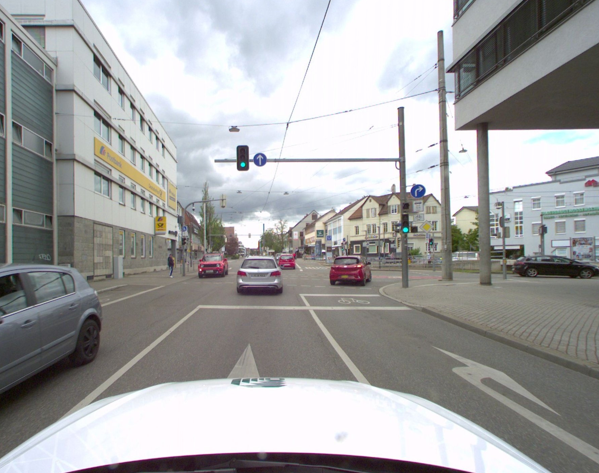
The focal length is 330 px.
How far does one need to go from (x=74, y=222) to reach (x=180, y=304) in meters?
10.2

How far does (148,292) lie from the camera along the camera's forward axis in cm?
1307

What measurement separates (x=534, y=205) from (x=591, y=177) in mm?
5918

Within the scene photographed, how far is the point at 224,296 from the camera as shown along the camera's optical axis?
11585 mm

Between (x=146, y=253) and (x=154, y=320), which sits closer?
(x=154, y=320)

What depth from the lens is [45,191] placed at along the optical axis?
47.8 ft

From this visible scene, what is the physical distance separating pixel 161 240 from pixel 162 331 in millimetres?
28114

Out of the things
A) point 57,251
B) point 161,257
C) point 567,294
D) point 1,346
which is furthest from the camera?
point 161,257

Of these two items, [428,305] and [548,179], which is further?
[548,179]

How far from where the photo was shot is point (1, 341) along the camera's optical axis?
2686 millimetres

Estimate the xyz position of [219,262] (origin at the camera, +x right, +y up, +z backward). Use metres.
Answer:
(-5.68, -1.76, -22.18)

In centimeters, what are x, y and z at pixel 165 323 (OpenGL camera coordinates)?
(-300, -190, -684)

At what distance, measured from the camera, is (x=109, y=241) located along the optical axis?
1943 cm

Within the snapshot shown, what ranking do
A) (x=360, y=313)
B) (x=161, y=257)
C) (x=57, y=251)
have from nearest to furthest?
(x=360, y=313)
(x=57, y=251)
(x=161, y=257)

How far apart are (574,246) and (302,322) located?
3338 centimetres

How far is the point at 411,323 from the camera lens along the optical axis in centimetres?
772

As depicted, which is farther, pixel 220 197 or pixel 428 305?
pixel 220 197

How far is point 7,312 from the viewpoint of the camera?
9.11ft

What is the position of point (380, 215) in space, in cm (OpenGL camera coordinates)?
(1465, 385, -6497)

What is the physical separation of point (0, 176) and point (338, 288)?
14.7 metres

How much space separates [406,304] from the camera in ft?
34.2

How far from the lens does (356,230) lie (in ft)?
230

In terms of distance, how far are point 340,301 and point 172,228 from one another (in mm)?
30529
